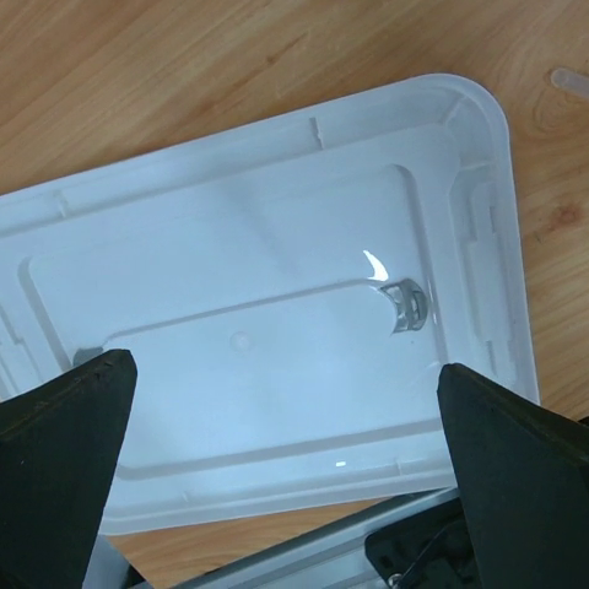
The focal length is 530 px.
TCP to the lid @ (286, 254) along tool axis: 0.111 meters
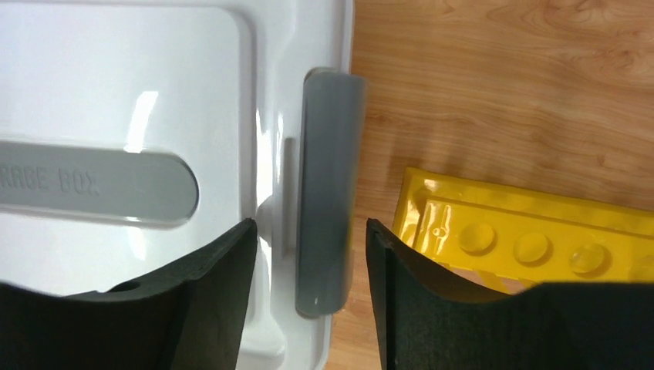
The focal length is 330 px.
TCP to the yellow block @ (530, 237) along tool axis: 0.020 meters
